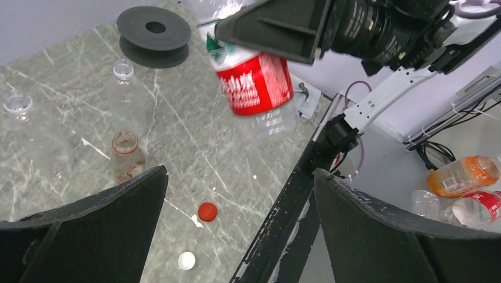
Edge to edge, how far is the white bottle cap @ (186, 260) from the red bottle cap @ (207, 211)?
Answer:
7 cm
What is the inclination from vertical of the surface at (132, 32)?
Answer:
89 degrees
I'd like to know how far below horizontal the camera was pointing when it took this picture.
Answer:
52 degrees
